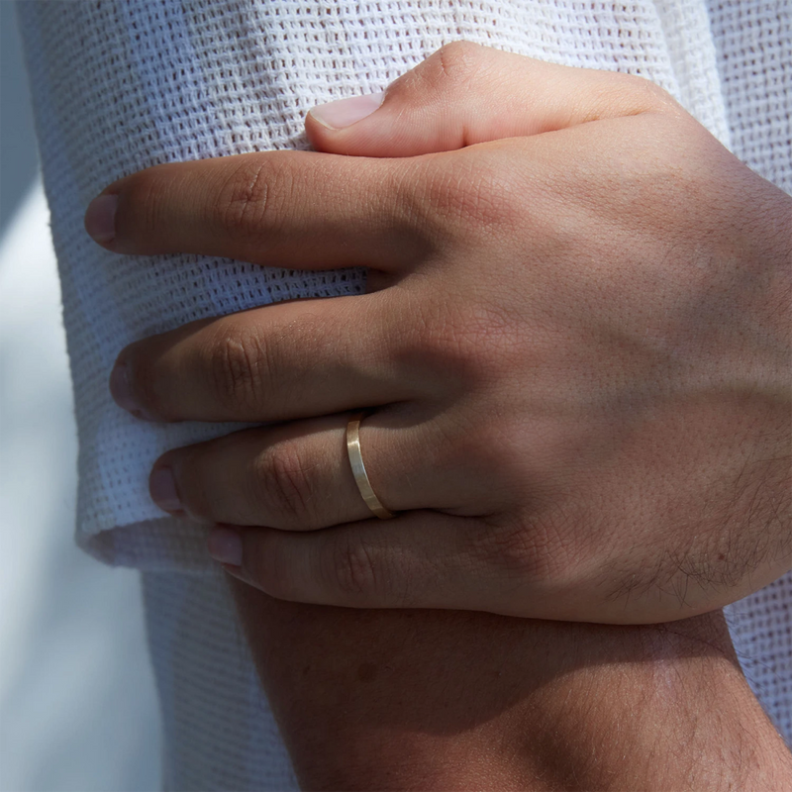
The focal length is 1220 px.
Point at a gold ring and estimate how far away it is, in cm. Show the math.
Position in the image: (361, 467)
Endpoints: (349, 419), (380, 519)
Size in pixels = √((380 - 349)² + (519 - 419)²) = 105 px
Actual size ≈ 2.0 cm
Distance = focal length × actual size / size in pixels = 1220 × 2.0 / 105 = 23.2 cm
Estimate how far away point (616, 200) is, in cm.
23.2
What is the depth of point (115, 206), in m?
0.245
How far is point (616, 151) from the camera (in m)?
0.233
